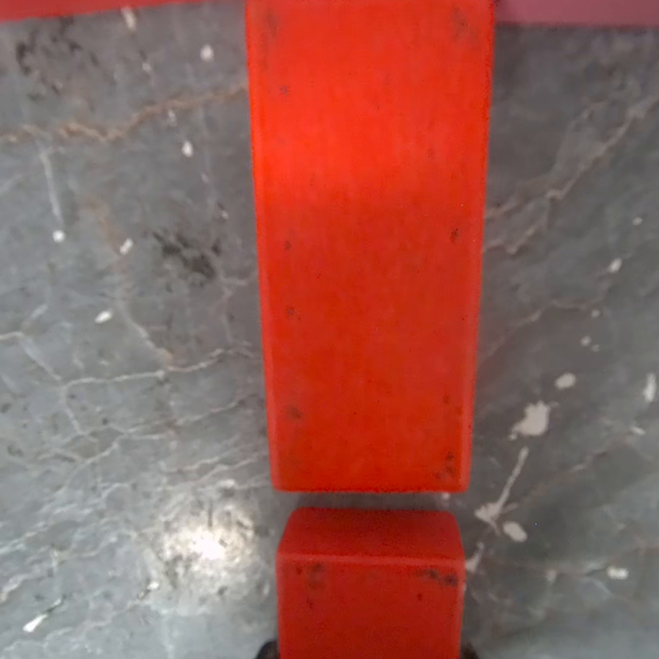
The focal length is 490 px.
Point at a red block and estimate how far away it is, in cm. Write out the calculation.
Location: (370, 67)
Edge pixels: (258, 240), (481, 240)
Size in pixels = 481 - 258 = 223 px
True size: about 3.0 cm
Depth = focal length * true size / size in pixels = 490 * 3.0 / 223 = 6.6 cm
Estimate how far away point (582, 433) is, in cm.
8.6
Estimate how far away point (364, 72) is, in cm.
6.0
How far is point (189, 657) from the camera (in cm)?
10.1
